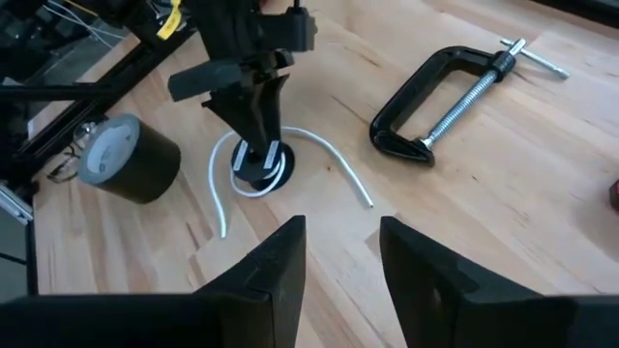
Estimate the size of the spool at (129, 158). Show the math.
Physical size ≈ 12.2 cm
Opposite edges: (91, 140), (173, 180)
Size in the image = sqrt((173 - 91)^2 + (180 - 140)^2) = 91 px
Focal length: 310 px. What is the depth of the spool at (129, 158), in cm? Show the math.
Depth = focal length * physical size / size in the image = 310 * 12.2 / 91 = 41.6 cm
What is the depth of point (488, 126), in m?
0.303
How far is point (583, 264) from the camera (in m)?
0.233
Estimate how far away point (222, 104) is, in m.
0.302
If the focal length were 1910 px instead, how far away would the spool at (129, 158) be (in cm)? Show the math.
Depth = focal length * physical size / size in the image = 1910 * 12.2 / 91 = 256.1 cm
